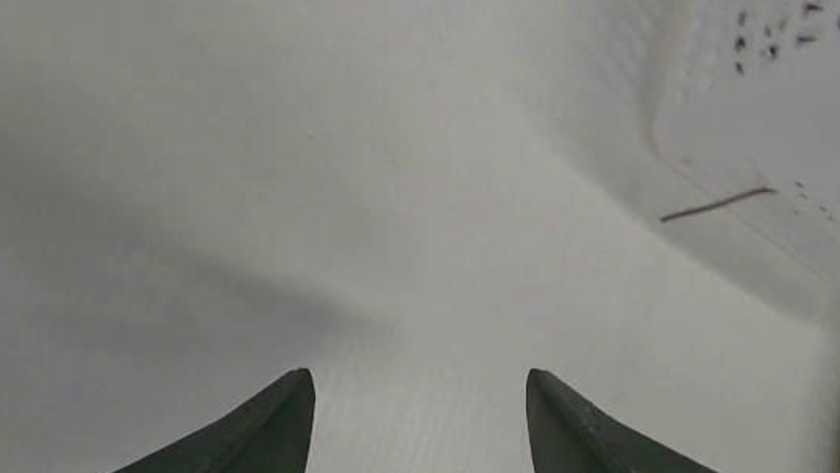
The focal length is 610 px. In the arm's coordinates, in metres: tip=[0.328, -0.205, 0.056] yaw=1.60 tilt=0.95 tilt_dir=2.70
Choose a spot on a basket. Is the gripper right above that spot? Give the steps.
Basket: at (792, 74)
Going straight down, the gripper lands at: (331, 358)
Gap right in the image ≈ 0.122 m
Gap up in the image ≈ 0.087 m
Image right, in the arm's axes = (cos(yaw), sin(yaw)) = (cos(1.60), sin(1.60)) = (-0.029, 1.000)
Image up, in the arm's axes = (-sin(yaw), cos(yaw)) = (-1.000, -0.029)
Move = gap right · image right + gap up · image up = 0.122 · (-0.029, 1.000) + 0.087 · (-1.000, -0.029) = (-0.091, 0.119) m
Target = tip + move = (0.328, -0.205) + (-0.091, 0.119) = (0.237, -0.086) m
Distance to move = √((-0.091)² + 0.119²) = 0.150 m
Lined up (within 0.02 m)? 0.150 ≥ 0.02, so no
